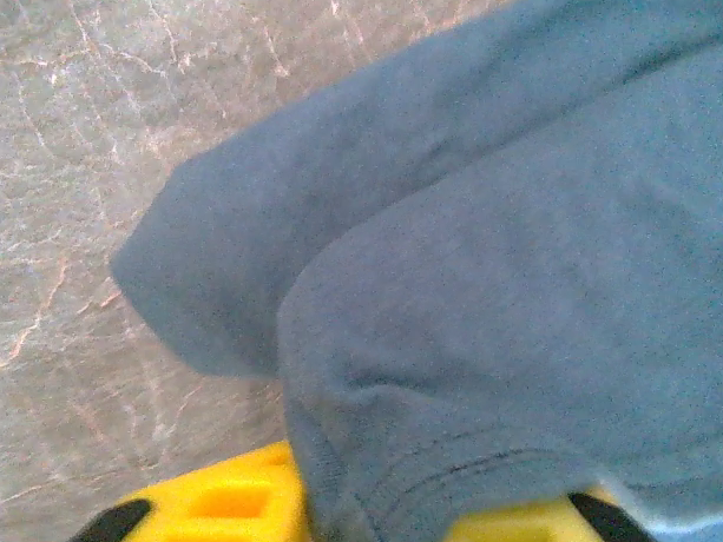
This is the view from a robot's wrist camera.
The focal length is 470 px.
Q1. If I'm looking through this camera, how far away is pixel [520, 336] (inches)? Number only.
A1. 5.8

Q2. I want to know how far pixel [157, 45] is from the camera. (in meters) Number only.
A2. 0.134

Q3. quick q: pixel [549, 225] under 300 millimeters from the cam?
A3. yes

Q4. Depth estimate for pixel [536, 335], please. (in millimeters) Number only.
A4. 149

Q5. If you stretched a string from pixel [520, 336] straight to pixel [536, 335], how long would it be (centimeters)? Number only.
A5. 0.5

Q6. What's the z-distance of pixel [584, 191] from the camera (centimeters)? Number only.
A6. 15.0

